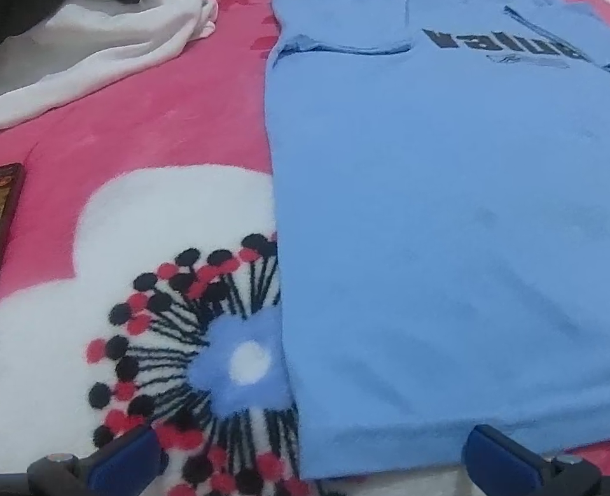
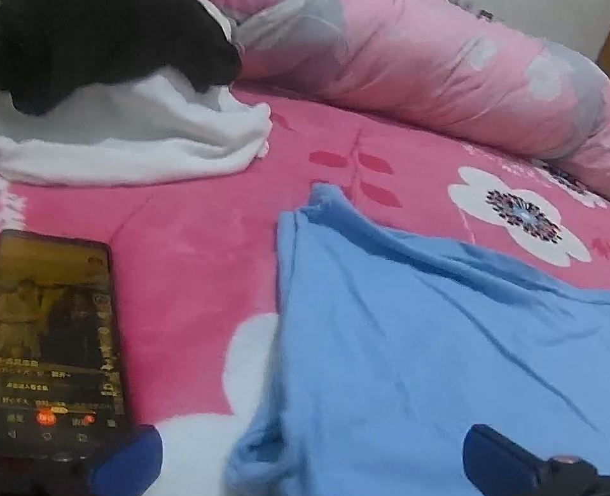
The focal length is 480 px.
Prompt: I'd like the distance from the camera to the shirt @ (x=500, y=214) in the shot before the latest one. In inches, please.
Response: 8.3 in.

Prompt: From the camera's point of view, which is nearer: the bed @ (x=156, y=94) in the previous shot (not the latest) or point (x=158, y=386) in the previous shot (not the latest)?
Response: Point (x=158, y=386) in the previous shot (not the latest).

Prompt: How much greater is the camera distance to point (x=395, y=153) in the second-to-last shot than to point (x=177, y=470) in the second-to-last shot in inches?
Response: 4.1 in.

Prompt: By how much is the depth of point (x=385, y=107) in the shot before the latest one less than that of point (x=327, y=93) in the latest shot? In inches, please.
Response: 17.0 in.

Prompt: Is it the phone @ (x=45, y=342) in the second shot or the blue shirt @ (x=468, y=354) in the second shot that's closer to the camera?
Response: The phone.

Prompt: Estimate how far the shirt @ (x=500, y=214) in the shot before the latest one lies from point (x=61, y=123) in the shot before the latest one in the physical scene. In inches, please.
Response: 12.1 in.

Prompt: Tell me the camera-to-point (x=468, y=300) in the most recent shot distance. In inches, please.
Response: 13.6 in.

